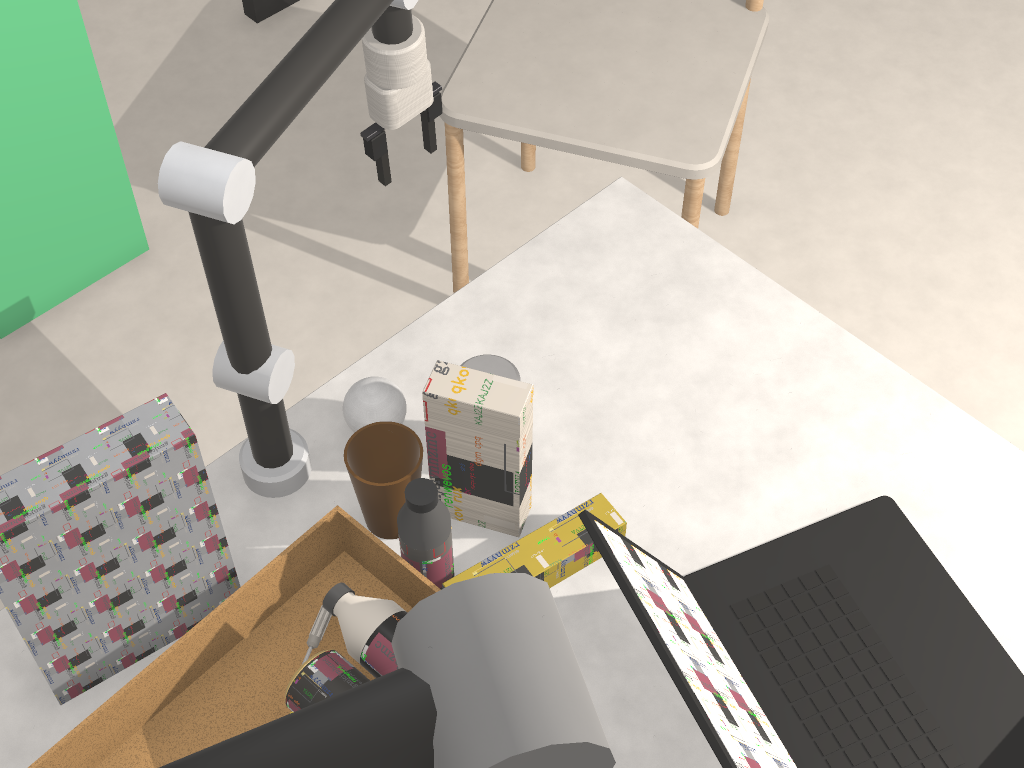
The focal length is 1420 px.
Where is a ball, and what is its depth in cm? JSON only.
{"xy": [373, 403], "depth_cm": 145.6}
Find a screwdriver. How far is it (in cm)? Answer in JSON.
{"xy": [317, 631], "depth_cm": 134.7}
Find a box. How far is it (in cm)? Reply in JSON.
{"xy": [111, 547], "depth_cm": 120.4}
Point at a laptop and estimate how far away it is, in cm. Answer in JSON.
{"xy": [829, 649], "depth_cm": 133.6}
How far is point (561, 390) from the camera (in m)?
1.546
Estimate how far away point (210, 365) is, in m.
2.427
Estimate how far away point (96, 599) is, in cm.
124.0
